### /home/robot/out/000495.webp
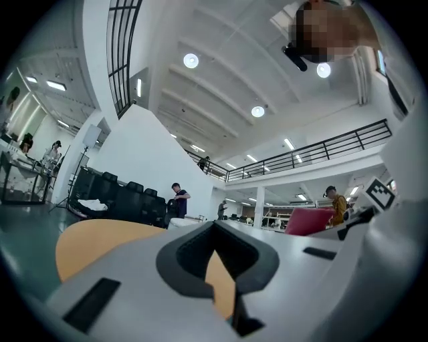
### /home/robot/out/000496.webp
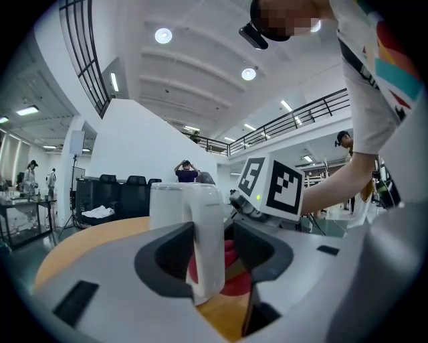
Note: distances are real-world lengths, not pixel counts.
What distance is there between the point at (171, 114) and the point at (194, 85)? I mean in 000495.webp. 2.52 m
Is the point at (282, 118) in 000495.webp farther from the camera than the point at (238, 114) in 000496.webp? no
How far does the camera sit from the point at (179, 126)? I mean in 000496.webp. 7.23 m
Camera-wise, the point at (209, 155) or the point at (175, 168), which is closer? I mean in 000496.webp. the point at (175, 168)
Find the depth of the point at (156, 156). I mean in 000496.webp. 2.61 m
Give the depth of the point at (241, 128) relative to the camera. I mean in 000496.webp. 7.19 m
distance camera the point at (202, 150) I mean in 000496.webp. 3.38 m
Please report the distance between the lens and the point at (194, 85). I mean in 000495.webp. 4.18 m
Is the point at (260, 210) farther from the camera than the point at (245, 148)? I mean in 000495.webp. no
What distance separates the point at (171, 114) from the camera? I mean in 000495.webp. 5.84 m
